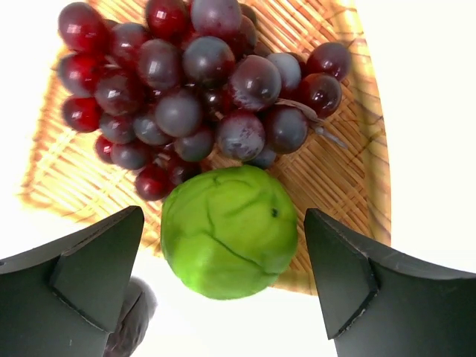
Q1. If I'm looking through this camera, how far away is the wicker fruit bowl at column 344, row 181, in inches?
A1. It's 6.4 in away.

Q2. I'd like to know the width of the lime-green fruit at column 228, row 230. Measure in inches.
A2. Something like 2.5 in.

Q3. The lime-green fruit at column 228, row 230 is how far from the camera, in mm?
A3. Approximately 121 mm.

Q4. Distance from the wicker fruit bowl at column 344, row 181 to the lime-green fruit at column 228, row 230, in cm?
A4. It's about 8.0 cm.

